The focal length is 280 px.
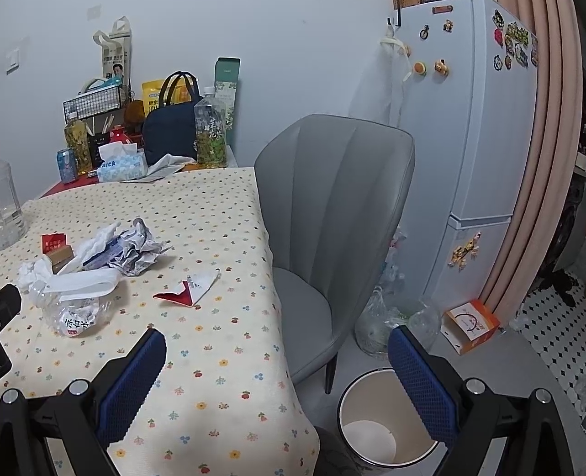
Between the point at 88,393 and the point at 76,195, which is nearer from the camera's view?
the point at 88,393

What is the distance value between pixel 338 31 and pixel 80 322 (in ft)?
4.31

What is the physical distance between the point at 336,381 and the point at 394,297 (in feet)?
1.36

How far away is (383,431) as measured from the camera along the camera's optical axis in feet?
2.02

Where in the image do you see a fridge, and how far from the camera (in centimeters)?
[467, 127], 77.7 centimeters

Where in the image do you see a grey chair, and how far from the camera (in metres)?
(335, 219), 0.703 metres

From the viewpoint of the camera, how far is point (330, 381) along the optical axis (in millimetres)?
880

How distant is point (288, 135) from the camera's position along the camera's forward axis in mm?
778

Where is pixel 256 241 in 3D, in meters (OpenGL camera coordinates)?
(-0.055, -0.005, -0.420)

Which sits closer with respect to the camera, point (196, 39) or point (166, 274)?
point (166, 274)

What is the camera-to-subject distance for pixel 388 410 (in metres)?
0.62

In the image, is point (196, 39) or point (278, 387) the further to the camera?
point (196, 39)

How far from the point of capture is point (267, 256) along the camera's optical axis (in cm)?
40.5

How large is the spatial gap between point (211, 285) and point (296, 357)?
0.34m

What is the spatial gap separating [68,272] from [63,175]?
0.64 m

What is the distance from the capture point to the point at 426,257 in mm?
1095

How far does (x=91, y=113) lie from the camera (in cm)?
77.5

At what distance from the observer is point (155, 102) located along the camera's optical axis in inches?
32.15

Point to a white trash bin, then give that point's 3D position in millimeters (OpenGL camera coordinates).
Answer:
(385,429), at (269, -526, -619)

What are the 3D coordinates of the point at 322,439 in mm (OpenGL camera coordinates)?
(50, -303, -343)
